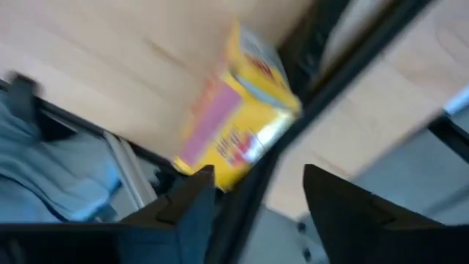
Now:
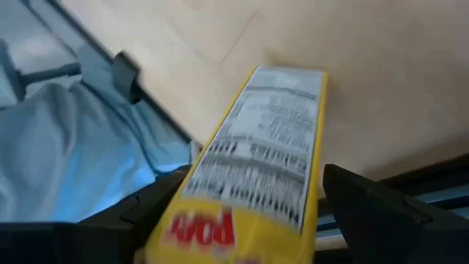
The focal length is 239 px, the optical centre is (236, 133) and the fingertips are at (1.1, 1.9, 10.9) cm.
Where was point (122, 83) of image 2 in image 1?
[20, 107]
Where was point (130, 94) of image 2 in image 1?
[31, 112]
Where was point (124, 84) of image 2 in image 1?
[22, 107]
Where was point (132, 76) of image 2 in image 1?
[27, 91]
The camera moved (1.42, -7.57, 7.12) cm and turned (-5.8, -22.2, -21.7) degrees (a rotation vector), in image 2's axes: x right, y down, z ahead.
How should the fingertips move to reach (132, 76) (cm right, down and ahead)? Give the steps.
Match in image 1: (27, 91)
Lens distortion: small
Without the rotation = (27, 91) rotated by (5.8, 22.2, 21.7) degrees = (176, 30)
Parallax in y = 30 − 76 = -46 px
Pixels from centre = 30 − 133 = -103 px
Depth = (focal length × move down − pixels from centre × move ahead) ÷ parallax = (239 × (-7.57) − (-103) × 7.12) ÷ (-46) = (-1809.23 − (-733.36)) ÷ (-46) = -1075.87 ÷ (-46) = 23.4 cm
Right of the camera = (x − centre x) × depth ÷ focal length = (132 − 236) × 23.4 ÷ 239 = -10.2 cm
Down from the camera = (y − centre y) × depth ÷ focal length = (76 − 133) × 23.4 ÷ 239 = -5.6 cm
Offset = (right, down, depth) − fingertips = (-10.2, -5.6, 23.4) − (1.1, 1.9, 10.9) = (-11.3, -7.5, 12.5) cm
Would closing now pinch that exact spot? no
